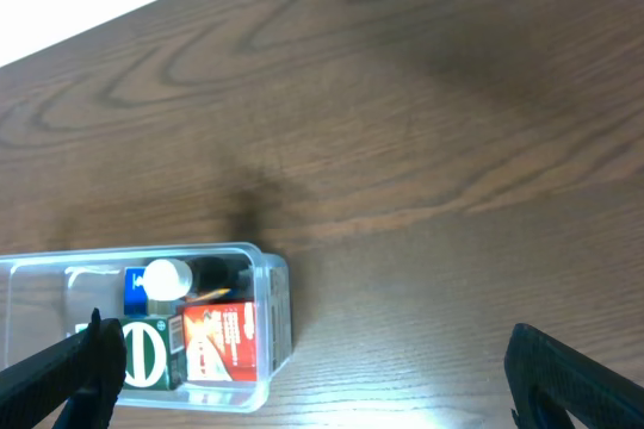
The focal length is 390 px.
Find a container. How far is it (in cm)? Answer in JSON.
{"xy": [38, 291], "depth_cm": 43.7}
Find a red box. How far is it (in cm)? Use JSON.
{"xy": [218, 323], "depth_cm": 33.9}
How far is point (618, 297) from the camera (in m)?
0.32
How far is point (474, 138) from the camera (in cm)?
36.4
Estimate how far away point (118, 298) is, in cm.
44.9
